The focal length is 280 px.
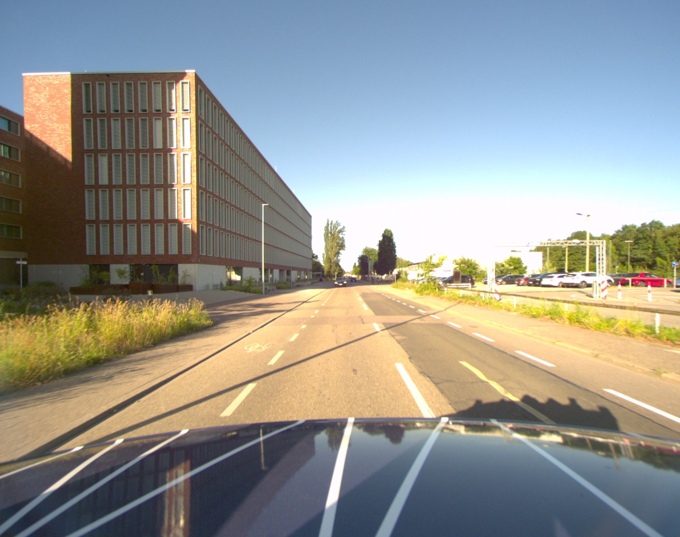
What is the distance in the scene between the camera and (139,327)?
23.2 ft

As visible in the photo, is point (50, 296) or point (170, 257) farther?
point (170, 257)

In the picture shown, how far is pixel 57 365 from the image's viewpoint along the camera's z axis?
15.5ft

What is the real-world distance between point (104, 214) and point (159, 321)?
28.2 m

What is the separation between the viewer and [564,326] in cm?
869

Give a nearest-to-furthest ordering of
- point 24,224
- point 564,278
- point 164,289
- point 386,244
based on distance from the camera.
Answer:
point 164,289, point 564,278, point 24,224, point 386,244

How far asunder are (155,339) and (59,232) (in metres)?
31.3

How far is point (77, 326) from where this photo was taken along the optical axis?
6.49m

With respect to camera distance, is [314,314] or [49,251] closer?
[314,314]

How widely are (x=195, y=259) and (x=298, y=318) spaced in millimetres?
19576

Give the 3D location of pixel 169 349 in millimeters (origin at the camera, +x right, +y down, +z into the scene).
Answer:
(-4174, 2009, 6956)

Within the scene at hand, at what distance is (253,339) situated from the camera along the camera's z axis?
27.0ft

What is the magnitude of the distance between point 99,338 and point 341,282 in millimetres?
39790

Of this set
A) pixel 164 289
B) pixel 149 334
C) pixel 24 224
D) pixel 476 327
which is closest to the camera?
pixel 149 334

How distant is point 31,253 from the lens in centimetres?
2852

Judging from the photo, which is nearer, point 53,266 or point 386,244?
point 53,266

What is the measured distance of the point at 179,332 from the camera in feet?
26.7

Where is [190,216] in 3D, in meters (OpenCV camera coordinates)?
(-14.75, -5.15, 28.48)

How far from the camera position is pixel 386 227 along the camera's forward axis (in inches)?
2961

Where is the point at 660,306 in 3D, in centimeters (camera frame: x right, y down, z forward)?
(1492, 178, 1214)

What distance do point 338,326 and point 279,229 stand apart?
46.7 meters

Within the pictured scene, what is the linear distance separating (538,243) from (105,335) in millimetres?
19554

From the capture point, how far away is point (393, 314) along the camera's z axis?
40.5ft
